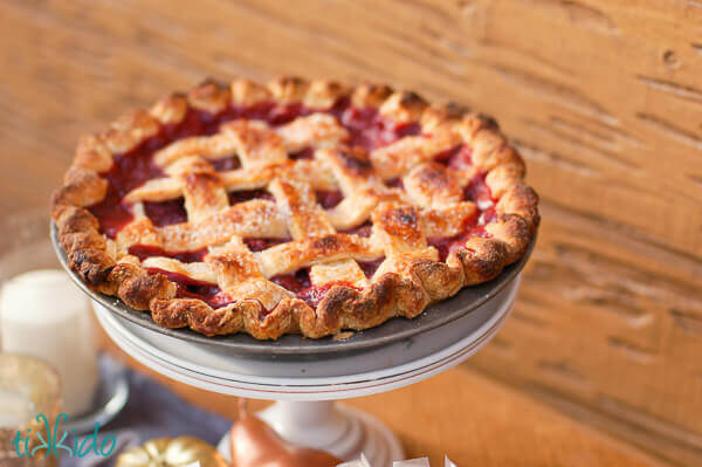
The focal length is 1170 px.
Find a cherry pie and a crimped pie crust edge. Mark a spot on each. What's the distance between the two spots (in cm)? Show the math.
Cherry pie: pixel (294, 207), depth ~ 63.4 cm
Crimped pie crust edge: pixel (339, 299), depth ~ 55.2 cm
Offset across the image ~ 5.1 cm
Depth offset = 63.4 - 55.2 = 8.2 cm
Total distance = sqrt(offset across the image**2 + depth offset**2) = sqrt(5.1**2 + 8.2**2) = 9.7 cm
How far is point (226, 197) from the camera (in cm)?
65.2
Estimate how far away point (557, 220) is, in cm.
82.4
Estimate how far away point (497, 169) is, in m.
0.660
